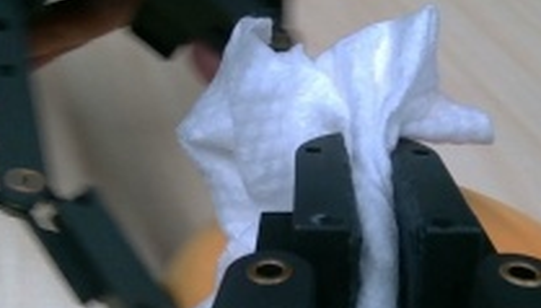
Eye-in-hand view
Prompt: Depth reading at the spot at (332, 22), in cm? Format: JSON
Response: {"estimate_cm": 31.0}

Prompt: Depth reading at the crumpled white tissue seen at (327, 104), in cm? Format: JSON
Response: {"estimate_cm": 10.4}

Prompt: Depth reading at the spot at (397, 91), in cm? Format: JSON
Response: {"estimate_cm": 10.4}

Prompt: Depth reading at the spot at (97, 27), in cm? Format: JSON
Response: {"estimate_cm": 17.2}

Prompt: Depth reading at the spot at (389, 291), in cm? Format: JSON
Response: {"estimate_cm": 8.0}

Prompt: Depth reading at the spot at (112, 45), in cm? Format: JSON
Response: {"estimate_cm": 29.9}

Prompt: Depth-wise, the spot at (164, 239) or the spot at (275, 112): which comes first? Format: JSON
Response: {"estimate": "spot at (275, 112)"}

Prompt: How far is the spot at (275, 112) away from the crumpled white tissue seen at (327, 104), in cm? Format: JSON
Response: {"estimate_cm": 1.0}

